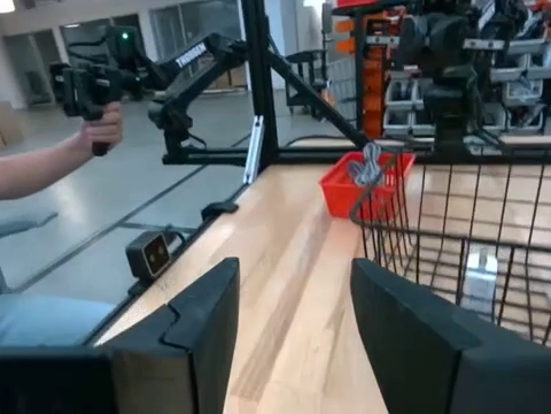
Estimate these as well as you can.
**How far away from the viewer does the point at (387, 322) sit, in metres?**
0.082

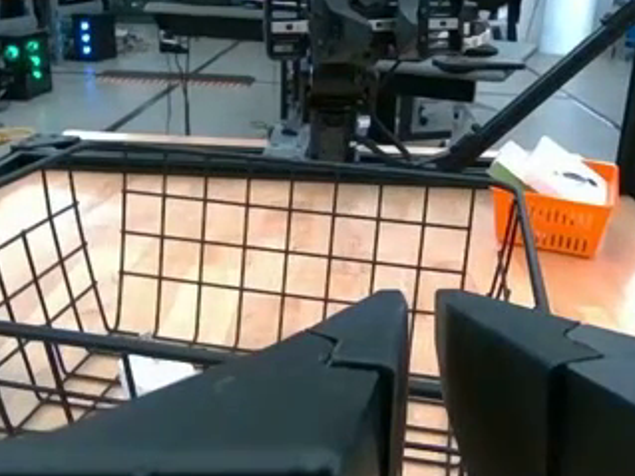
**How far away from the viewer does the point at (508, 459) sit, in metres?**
0.075

